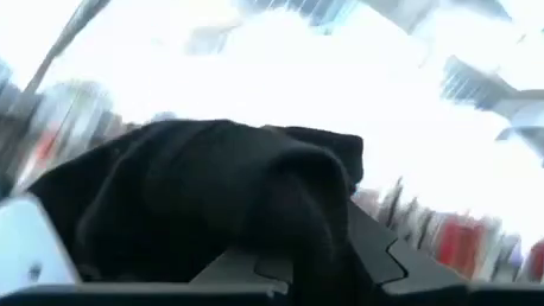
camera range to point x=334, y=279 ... 2.7 in.
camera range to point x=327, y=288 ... 2.7 in.
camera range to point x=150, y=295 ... 1.4 in.
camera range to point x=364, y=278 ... 2.5 in.
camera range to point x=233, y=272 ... 2.4 in.
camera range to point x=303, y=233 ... 2.8 in.
